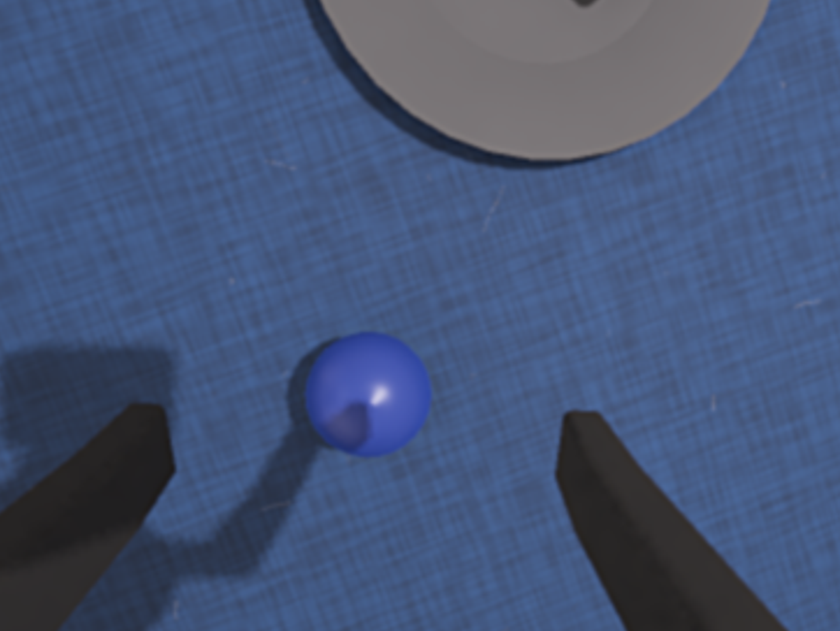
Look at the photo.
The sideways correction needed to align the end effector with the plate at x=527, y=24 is 6 centimeters to the right.
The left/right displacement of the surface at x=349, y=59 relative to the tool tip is 2 centimeters to the left.
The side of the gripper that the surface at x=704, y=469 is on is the right.
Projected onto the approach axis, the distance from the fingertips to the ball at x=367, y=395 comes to 11 centimeters.
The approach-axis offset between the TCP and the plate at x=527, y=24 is 22 centimeters.
